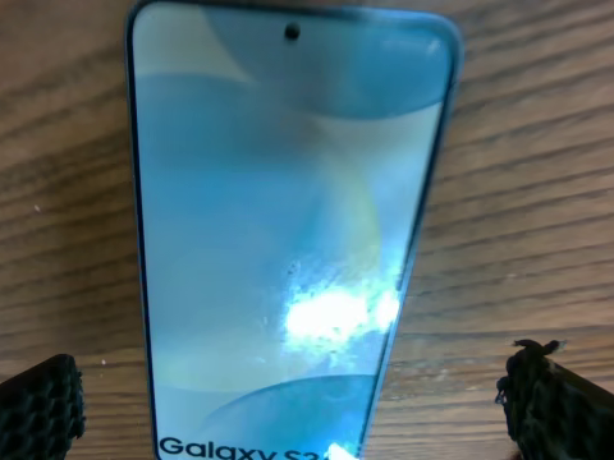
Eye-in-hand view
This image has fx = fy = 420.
**How far back from the lens is the spot at 393,100?**
around 9.6 centimetres

**Estimate depth: the spot at 605,46.**
around 10.2 centimetres

**If I'm looking through this camera, how far away is the spot at 124,107?**
around 10.5 centimetres

**How far is the spot at 571,247 from the spot at 393,100?**
around 7.2 centimetres

**Which of the spot at 31,359 and the spot at 248,123 is at the front, depth-wise?**
the spot at 248,123

**At what distance from the camera does the spot at 337,169 appear?**
around 10.4 centimetres

**Is the spot at 571,247 more than 20 centimetres from where the picture was taken?**
no

